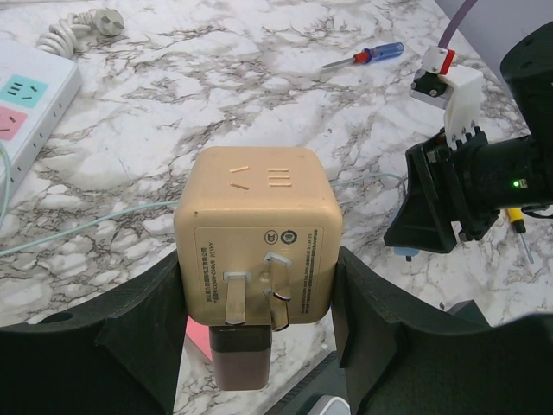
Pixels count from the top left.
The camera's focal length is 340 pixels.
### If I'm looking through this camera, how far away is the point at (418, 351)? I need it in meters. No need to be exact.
Maybe 0.06m.

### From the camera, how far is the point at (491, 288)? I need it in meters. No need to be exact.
Roughly 0.46m.

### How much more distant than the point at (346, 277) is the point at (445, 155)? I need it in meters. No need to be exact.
The gap is 0.16m.

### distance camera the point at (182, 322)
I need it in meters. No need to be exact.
0.13m, roughly.

